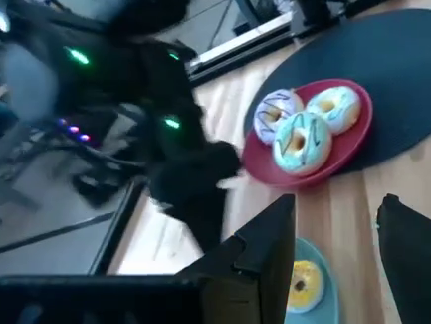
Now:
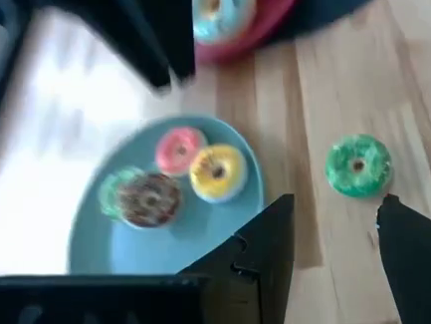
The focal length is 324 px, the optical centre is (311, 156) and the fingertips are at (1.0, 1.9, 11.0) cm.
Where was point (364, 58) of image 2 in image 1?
[423, 186]
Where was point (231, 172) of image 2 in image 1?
[310, 287]
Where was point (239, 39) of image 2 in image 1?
[317, 169]
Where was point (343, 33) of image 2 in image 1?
[404, 164]
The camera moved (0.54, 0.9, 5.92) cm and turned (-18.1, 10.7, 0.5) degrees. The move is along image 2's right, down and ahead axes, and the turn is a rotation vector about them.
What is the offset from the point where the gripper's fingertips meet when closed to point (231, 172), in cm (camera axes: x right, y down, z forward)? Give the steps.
Match in image 1: (310, 287)
Lens distortion: small
With the camera's turn undone = (310, 287) rotated by (18.1, -10.7, -0.5) degrees = (251, 179)
Shift in x = 251 - 231 = 20 px
Pixels from centre = 251 - 311 = -60 px
Depth = (focal length * move right - pixels from centre * move ahead) / shift = (324 * 0.54 - (-60) * 5.92) / 20 = (174.96 - (-355.2)) / 20 = 530.16 / 20 = 26.5 cm
Right of the camera = (x - centre x) * depth / focal length = (231 - 311) * 26.5 / 324 = -6.5 cm
Down from the camera = (y - centre y) * depth / focal length = (172 - 156) * 26.5 / 324 = 1.3 cm
From the fingertips = (right, down, depth) - fingertips = (-6.5, 1.3, 26.5) - (1.0, 1.9, 11.0) = (-7.5, -0.6, 15.5) cm
Would the fingertips close on that exact spot? no
